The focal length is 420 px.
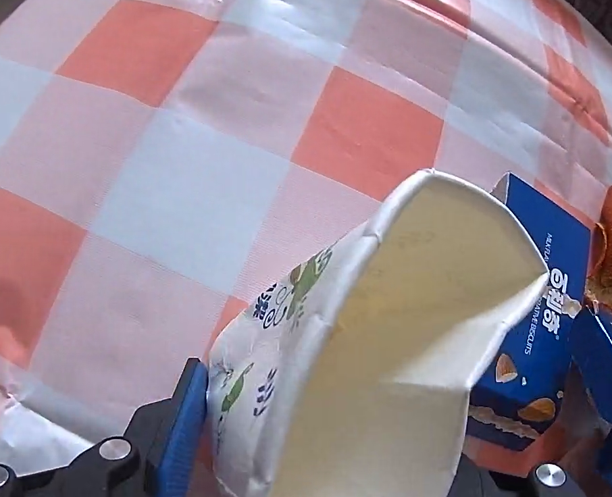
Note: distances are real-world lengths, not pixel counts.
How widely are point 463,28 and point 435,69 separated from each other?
43 millimetres

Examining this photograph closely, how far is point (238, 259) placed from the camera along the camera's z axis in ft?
0.47

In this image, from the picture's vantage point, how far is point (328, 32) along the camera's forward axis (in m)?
0.18

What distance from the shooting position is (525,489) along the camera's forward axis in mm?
66

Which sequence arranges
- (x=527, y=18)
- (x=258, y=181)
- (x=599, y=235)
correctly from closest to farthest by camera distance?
(x=258, y=181), (x=599, y=235), (x=527, y=18)

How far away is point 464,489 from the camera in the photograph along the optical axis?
65mm

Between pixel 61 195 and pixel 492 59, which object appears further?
pixel 492 59

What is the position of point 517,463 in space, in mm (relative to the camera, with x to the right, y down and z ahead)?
(92, 89, 143)

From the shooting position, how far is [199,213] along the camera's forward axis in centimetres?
14.3

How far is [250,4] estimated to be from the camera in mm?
175

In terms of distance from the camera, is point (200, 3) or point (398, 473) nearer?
point (398, 473)

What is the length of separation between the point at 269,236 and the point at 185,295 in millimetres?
36

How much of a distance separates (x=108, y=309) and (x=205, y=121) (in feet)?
0.26

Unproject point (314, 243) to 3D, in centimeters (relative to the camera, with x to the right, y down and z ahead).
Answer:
(0.3, -0.2, 14.9)

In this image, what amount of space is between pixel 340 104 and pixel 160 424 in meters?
0.14

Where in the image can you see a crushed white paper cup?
(361, 375)

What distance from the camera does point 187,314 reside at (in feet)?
0.43

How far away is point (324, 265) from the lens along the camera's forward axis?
0.07m
